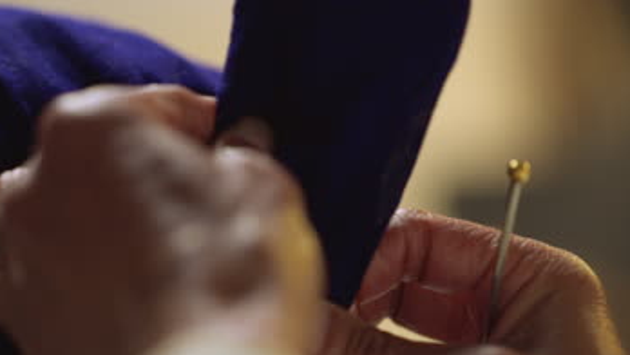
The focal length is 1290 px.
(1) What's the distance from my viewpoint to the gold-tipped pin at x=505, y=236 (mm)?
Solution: Roughly 395 millimeters from the viewpoint.
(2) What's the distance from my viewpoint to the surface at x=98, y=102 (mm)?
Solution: Roughly 294 millimeters from the viewpoint.
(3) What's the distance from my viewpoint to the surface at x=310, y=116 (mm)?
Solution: Roughly 350 millimeters from the viewpoint.
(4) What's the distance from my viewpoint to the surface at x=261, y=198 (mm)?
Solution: Roughly 283 millimeters from the viewpoint.
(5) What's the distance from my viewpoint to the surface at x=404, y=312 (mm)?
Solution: Roughly 452 millimeters from the viewpoint.
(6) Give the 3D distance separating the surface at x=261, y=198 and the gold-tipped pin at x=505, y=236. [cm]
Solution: Roughly 13 centimeters.
